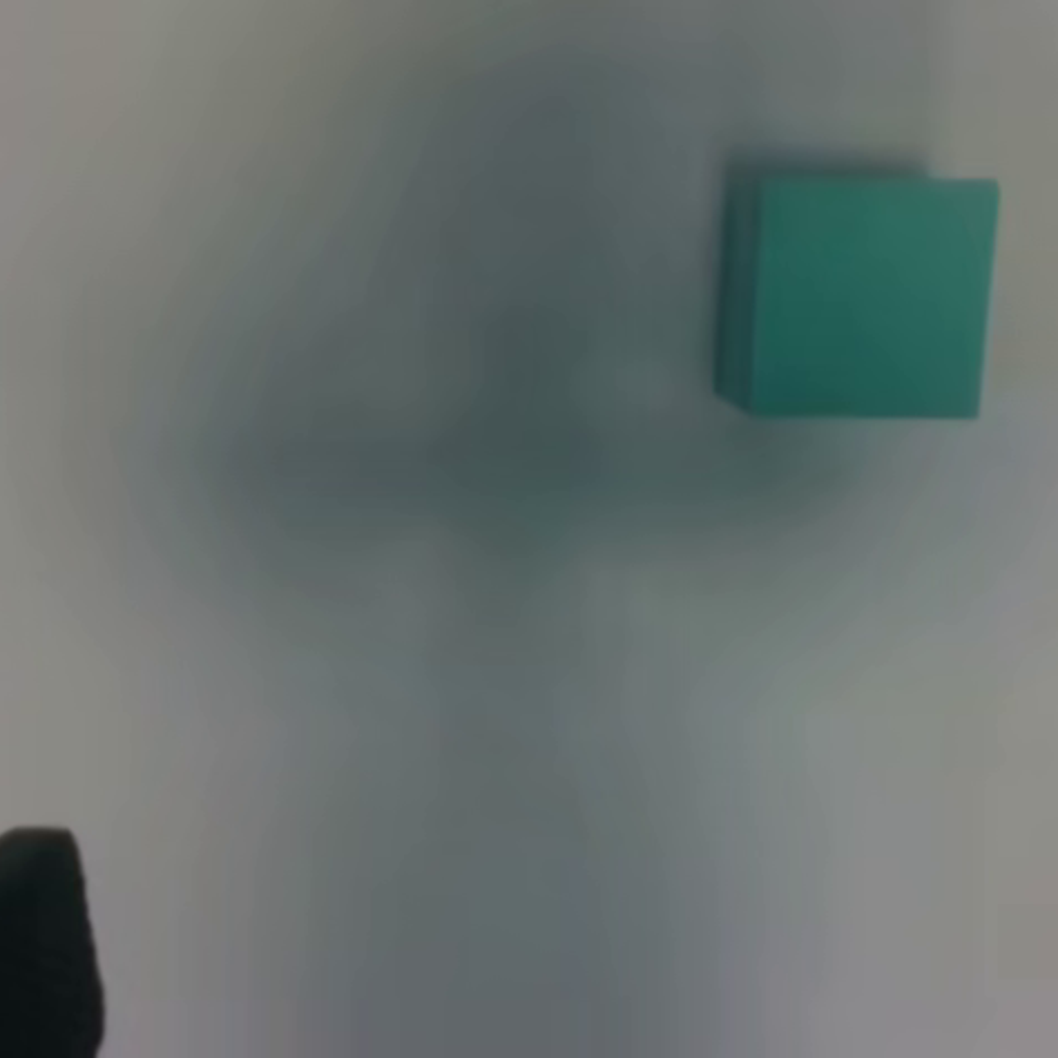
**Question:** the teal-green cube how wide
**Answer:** 4.7 centimetres

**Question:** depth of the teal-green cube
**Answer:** 23.1 centimetres

